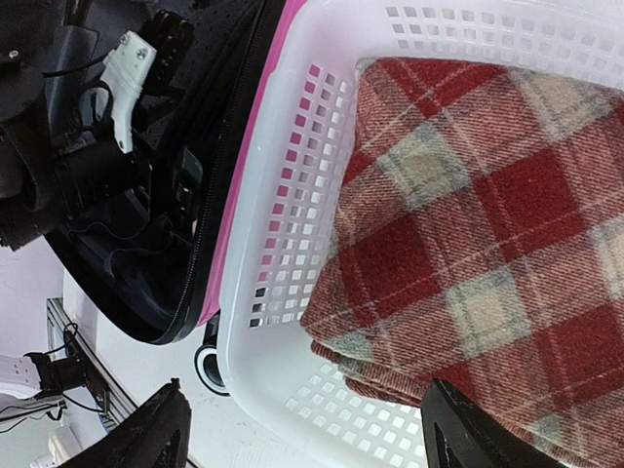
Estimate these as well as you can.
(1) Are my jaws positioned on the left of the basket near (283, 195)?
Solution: no
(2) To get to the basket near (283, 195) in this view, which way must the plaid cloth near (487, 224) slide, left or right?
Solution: left
